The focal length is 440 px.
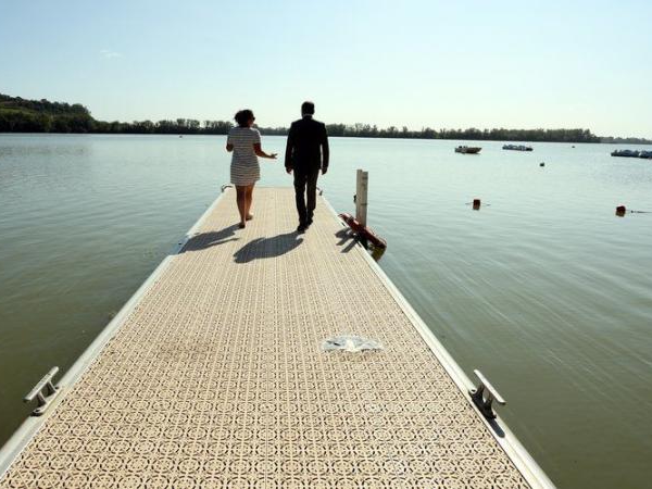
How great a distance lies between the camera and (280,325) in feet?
13.9

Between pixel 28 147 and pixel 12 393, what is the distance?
61.0 m

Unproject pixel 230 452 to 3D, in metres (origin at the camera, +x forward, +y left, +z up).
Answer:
(2.51, 0.55, -1.19)

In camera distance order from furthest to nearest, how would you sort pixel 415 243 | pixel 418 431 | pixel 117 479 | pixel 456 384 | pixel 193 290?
pixel 415 243
pixel 193 290
pixel 456 384
pixel 418 431
pixel 117 479

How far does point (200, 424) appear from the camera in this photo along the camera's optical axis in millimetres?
2737

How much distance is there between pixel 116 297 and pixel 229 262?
1.96m

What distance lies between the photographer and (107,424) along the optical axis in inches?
107

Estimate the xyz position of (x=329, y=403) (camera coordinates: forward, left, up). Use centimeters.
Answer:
(301, -2, -109)

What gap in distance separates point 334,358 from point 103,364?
1.84 metres

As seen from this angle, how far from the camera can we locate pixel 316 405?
2984mm

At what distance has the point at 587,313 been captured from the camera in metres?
6.57

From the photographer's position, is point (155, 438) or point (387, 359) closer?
point (155, 438)

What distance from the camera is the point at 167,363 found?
11.4ft

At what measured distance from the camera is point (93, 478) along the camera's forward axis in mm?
2292

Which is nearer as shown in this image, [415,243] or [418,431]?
[418,431]

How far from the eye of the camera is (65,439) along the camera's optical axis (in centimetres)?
257

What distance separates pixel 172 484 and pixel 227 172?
27952 mm

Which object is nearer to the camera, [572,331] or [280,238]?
[572,331]

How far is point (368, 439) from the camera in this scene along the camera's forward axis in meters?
2.67

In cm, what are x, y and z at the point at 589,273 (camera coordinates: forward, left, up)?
(858, -506, -55)

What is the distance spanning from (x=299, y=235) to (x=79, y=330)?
3.87 meters

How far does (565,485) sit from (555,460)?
273mm

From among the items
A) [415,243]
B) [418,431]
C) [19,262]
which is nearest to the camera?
[418,431]
